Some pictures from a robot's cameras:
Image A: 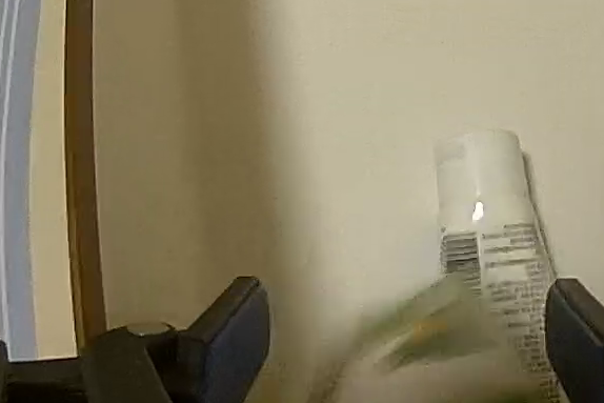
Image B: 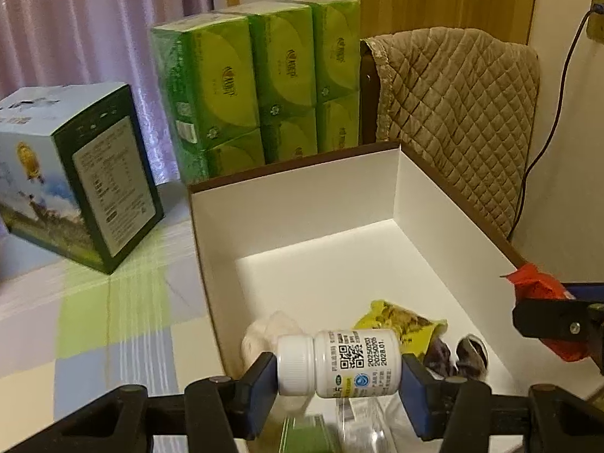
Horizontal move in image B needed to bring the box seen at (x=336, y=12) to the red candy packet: right.
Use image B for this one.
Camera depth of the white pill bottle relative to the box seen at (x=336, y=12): closer.
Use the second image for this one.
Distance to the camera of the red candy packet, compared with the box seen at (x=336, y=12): closer.
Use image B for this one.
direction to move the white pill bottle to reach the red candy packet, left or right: right
